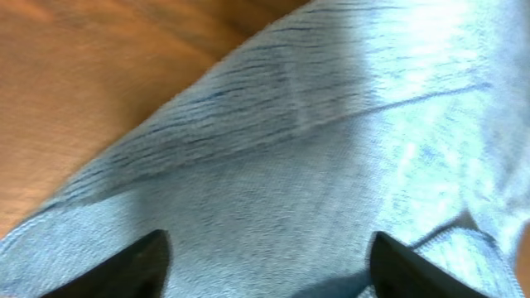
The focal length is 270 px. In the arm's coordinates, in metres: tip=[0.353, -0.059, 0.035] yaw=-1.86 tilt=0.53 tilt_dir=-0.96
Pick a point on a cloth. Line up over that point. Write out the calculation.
Cloth: at (349, 133)
Going straight down, the gripper lands at: (234, 210)
Offset right in the picture ≈ 0.068 m
Offset up in the picture ≈ 0.041 m
Picture right, in the arm's axes = (cos(yaw), sin(yaw)) = (cos(-1.86), sin(-1.86)) = (-0.285, -0.958)
Picture up, in the arm's axes = (-sin(yaw), cos(yaw)) = (0.958, -0.285)
Move = offset right × picture right + offset up × picture up = 0.068 × (-0.285, -0.958) + 0.041 × (0.958, -0.285) = (0.020, -0.077) m
Goal = tip + move = (0.353, -0.059) + (0.020, -0.077) = (0.373, -0.136) m
Distance to move = √(0.020² + (-0.077)²) = 0.080 m
Lined up already (within 0.02 m)? 0.080 ≥ 0.02, so no
